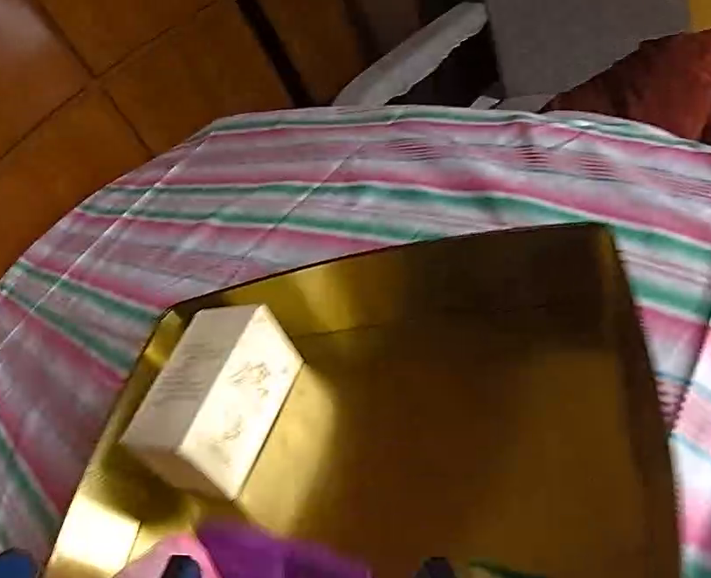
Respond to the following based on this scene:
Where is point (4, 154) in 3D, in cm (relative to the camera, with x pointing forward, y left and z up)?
(76.8, 58.1, 27.1)

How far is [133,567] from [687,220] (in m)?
0.378

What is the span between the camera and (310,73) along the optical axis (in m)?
1.247

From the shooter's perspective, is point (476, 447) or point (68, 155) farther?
point (68, 155)

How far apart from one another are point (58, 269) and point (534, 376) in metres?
0.663

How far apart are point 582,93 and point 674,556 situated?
1.670 feet

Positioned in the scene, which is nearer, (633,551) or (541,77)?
(633,551)

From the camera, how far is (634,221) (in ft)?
1.033

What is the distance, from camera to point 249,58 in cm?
114.6

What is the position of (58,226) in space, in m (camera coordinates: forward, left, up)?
(0.794, 0.482, 0.129)

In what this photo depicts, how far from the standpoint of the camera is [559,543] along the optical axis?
0.191 metres

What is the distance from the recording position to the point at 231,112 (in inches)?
44.62

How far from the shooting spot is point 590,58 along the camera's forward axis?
83.8 centimetres

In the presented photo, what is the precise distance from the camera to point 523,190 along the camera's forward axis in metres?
0.380

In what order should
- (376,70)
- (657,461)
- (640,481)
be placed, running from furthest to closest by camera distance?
1. (376,70)
2. (640,481)
3. (657,461)

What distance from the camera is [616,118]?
0.474m

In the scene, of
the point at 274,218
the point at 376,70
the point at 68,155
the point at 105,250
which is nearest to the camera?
the point at 274,218

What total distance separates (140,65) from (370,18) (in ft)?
2.332

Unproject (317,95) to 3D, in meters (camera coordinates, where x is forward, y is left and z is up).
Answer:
(1.272, 0.083, 0.485)

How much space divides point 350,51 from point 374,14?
156mm

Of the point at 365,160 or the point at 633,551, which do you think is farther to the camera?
the point at 365,160

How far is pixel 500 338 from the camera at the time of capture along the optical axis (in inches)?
11.18

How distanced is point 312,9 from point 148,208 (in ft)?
2.765
